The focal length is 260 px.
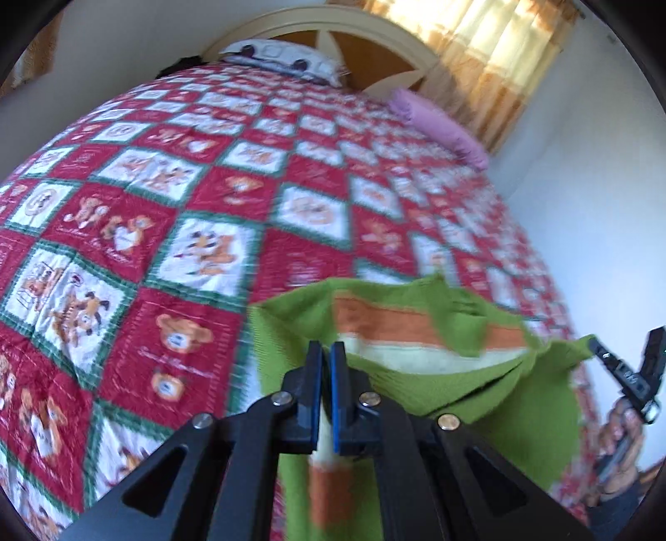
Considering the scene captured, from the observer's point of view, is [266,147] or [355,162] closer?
[266,147]

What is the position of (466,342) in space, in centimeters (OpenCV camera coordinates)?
(14.9, 6.2, 23.3)

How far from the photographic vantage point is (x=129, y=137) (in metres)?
0.239

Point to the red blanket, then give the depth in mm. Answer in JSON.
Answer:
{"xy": [167, 250], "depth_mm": 179}

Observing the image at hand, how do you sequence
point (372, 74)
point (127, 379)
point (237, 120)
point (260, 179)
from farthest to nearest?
point (372, 74) → point (237, 120) → point (260, 179) → point (127, 379)

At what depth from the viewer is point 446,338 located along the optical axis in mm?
227

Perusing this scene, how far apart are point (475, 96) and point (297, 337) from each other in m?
1.948

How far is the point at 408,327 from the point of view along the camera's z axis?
0.216 m

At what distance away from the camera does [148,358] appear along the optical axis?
0.128 meters

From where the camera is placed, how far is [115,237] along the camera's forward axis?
6.33 inches

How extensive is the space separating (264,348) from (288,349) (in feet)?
0.046

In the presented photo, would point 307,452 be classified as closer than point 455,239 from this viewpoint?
Yes

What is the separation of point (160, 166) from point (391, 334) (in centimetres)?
30.7

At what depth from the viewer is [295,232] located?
0.241 m

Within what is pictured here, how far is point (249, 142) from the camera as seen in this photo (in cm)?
32.8

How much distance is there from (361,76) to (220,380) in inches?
67.16

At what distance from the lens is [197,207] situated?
21.6 cm

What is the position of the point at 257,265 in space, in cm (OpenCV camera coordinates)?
(-5.6, -1.4, 20.4)
